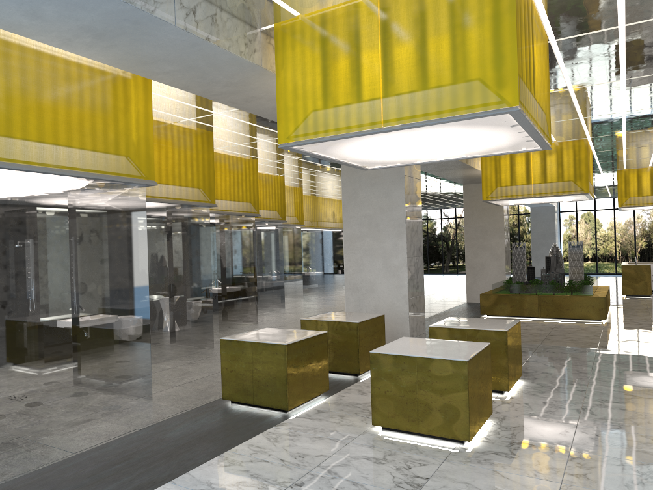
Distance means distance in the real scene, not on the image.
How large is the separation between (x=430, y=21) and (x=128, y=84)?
191 inches

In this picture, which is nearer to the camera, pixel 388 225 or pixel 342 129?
pixel 342 129

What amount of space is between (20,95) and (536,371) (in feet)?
36.3

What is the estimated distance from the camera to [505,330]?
10.5 meters

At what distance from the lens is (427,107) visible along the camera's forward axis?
7.31 m

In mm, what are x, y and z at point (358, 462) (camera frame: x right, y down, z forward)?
(363, 2671, 7069)

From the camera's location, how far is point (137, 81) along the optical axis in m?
9.24

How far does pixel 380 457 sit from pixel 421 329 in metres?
8.12

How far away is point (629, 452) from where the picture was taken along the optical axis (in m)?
7.93

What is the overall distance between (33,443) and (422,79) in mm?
7096

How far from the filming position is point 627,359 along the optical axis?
556 inches

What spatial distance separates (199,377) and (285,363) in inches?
132

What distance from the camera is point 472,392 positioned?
7.93 m

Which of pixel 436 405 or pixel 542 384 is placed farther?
pixel 542 384

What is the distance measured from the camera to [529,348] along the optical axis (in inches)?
606

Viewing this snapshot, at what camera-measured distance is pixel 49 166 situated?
7.45 m

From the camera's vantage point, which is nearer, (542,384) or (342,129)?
(342,129)

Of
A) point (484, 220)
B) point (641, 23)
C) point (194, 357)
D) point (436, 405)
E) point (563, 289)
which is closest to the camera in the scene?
point (436, 405)

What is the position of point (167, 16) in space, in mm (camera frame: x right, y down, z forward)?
(-1841, -2704, 6352)

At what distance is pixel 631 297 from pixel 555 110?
55.1 ft

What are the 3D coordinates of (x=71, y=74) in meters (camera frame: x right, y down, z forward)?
(-3.83, -2.63, 7.90)

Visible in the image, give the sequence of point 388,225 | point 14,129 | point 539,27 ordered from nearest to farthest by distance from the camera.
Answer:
point 14,129
point 539,27
point 388,225

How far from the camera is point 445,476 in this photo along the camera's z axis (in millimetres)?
6787
